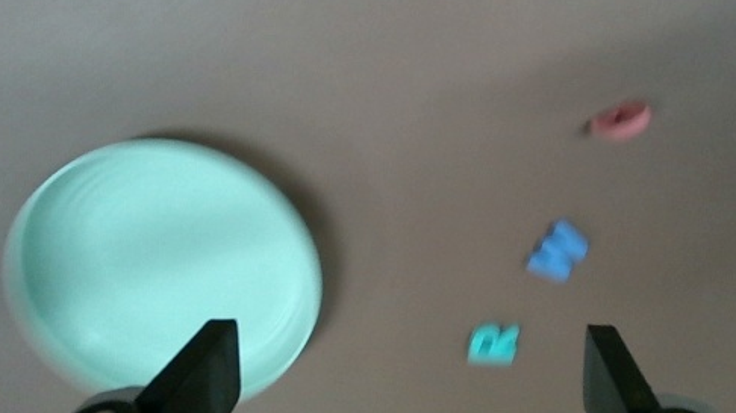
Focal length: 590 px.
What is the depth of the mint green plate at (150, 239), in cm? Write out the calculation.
True size: about 20.0 cm
Edges: (7, 258), (320, 274)
Size in the image = sqrt((320 - 7)^2 + (274 - 258)^2) = 313 px
Depth = focal length * true size / size in the image = 590 * 20.0 / 313 = 37.7 cm
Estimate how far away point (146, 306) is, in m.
0.413
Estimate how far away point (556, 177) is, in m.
0.410
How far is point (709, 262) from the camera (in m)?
0.436
